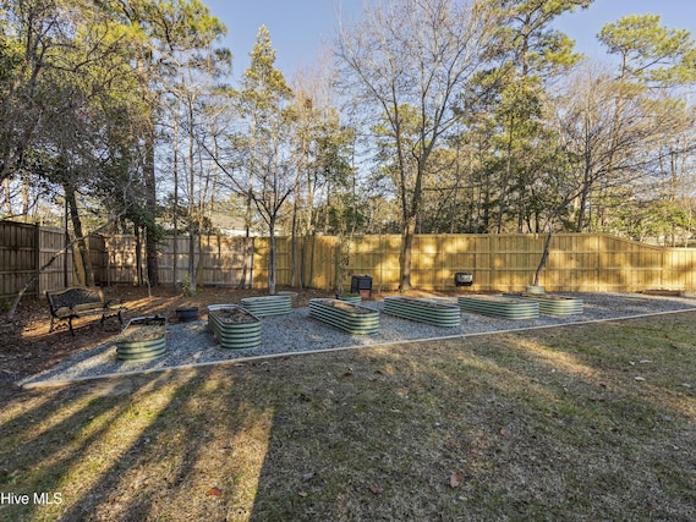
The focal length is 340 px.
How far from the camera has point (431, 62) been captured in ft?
34.6

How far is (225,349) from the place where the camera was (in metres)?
4.80

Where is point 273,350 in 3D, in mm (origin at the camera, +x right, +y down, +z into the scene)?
(-1061, 1267, 4791)

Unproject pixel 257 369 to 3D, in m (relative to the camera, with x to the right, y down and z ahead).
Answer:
(-1.07, 1.29, 3.99)

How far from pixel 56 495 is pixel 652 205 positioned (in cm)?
2167

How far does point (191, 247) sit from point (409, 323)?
6.86 metres

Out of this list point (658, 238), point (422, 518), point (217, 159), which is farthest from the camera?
point (658, 238)

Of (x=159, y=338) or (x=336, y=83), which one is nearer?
(x=159, y=338)

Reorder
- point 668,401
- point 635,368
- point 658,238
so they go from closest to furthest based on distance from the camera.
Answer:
point 668,401
point 635,368
point 658,238

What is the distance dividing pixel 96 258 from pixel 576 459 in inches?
585

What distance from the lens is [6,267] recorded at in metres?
7.56

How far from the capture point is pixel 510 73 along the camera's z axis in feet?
37.3

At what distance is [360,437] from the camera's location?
2536 mm

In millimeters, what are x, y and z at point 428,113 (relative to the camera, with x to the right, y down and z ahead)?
(2726, -5011, 11515)

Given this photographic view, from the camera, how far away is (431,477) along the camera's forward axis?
2089mm

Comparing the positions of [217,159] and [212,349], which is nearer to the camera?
[212,349]

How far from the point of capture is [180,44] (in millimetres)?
9827

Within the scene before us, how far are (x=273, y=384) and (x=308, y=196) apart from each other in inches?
484

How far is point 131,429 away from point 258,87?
1117cm

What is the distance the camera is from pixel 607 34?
13387 millimetres

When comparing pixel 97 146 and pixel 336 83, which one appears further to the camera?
pixel 336 83

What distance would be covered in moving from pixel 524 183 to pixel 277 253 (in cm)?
1053

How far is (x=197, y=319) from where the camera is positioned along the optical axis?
6990mm
